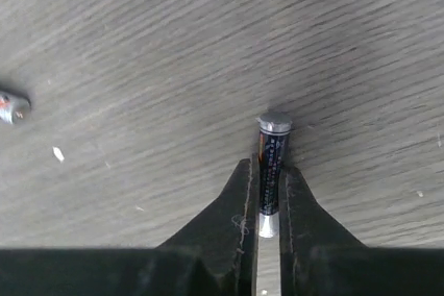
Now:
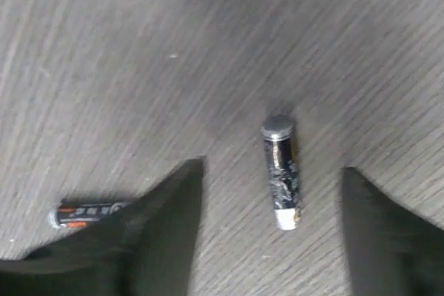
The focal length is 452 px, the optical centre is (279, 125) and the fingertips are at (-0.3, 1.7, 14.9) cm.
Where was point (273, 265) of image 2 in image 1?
[142, 219]
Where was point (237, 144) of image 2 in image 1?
[161, 88]
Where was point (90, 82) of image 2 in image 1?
out of view
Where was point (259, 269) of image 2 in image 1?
[125, 218]
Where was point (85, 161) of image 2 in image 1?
out of view
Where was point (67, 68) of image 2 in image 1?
out of view
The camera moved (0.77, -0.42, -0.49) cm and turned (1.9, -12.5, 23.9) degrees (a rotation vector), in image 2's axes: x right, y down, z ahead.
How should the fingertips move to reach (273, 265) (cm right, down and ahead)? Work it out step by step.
Match in image 1: (142, 219)
Lens distortion: small
Corrected for the turn = (142, 219) rotated by (-1.9, 12.5, -23.9) degrees = (292, 258)
Shift in x = 292 − 273 = 19 px
Pixels from centre = 292 − 279 = 13 px
Depth = (focal length × move right − pixels from centre × move ahead) / shift = (452 × 0.77 − 13 × (-0.49)) / 19 = (348.04 − (-6.37)) / 19 = 354.41 / 19 = 18.7 cm
Right of the camera = (x − centre x) × depth / focal length = (273 − 279) × 18.7 / 452 = -0.2 cm
Down from the camera = (y − centre y) × depth / focal length = (265 − 125) × 18.7 / 452 = 5.8 cm
Offset = (right, down, depth) − fingertips = (-0.2, 5.8, 18.7) − (-0.3, 1.7, 14.9) = (0.1, 4.1, 3.8) cm
Between the fingers? no
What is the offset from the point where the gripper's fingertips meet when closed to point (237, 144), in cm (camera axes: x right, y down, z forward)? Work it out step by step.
Match in image 1: (161, 88)
Lens distortion: small
Corrected for the turn = (161, 88) rotated by (-1.9, 12.5, -23.9) degrees = (258, 133)
Shift in x = 258 − 237 = 21 px
Pixels from centre = 258 − 279 = -21 px
Depth = (focal length × move right − pixels from centre × move ahead) / shift = (452 × 0.77 − (-21) × (-0.49)) / 21 = (348.04 − 10.29) / 21 = 337.75 / 21 = 16.1 cm
Right of the camera = (x − centre x) × depth / focal length = (237 − 279) × 16.1 / 452 = -1.5 cm
Down from the camera = (y − centre y) × depth / focal length = (144 − 125) × 16.1 / 452 = 0.7 cm
Offset = (right, down, depth) − fingertips = (-1.5, 0.7, 16.1) − (-0.3, 1.7, 14.9) = (-1.2, -1.0, 1.2) cm
Between the fingers? no
